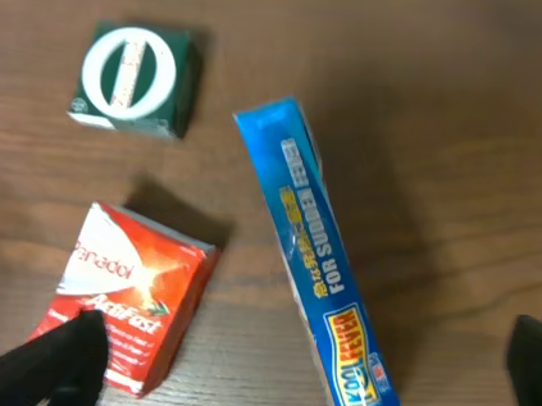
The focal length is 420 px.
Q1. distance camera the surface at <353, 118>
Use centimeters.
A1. I'd say 26.0 cm.

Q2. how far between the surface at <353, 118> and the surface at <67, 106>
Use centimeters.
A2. The distance is about 18.8 cm.

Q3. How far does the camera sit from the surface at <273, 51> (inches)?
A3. 10.7 in or so.

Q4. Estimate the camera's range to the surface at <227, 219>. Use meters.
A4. It's roughly 0.261 m from the lens.

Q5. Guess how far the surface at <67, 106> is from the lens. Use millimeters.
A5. The surface at <67, 106> sits about 284 mm away.

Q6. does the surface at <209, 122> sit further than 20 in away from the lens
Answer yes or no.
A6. No.

